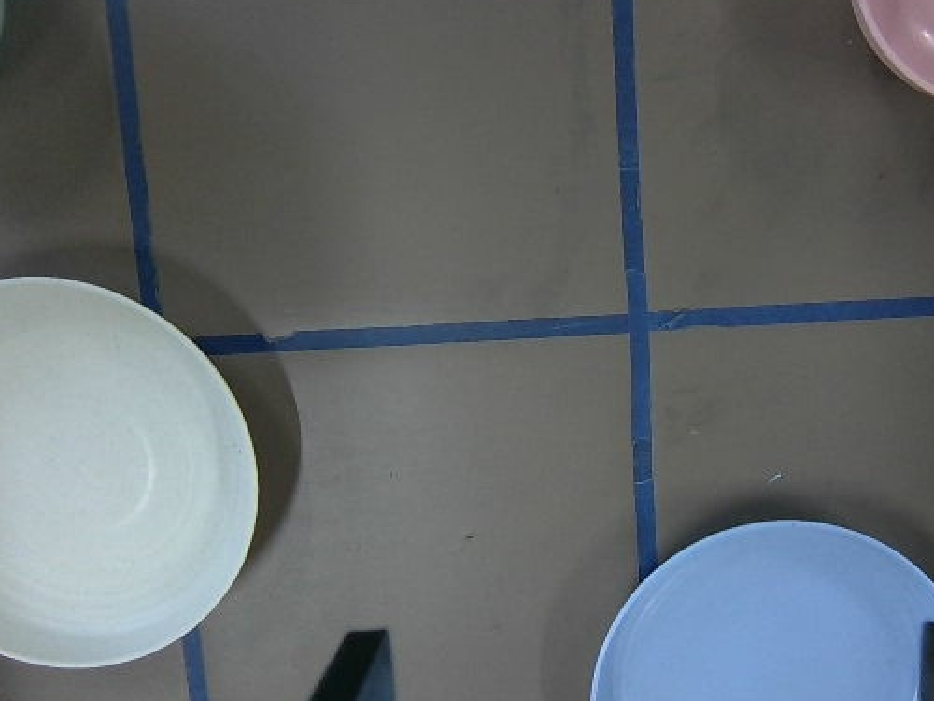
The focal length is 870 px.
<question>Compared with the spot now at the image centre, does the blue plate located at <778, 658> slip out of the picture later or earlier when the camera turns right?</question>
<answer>Later.</answer>
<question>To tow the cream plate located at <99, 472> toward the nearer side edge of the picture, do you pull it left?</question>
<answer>Yes.</answer>
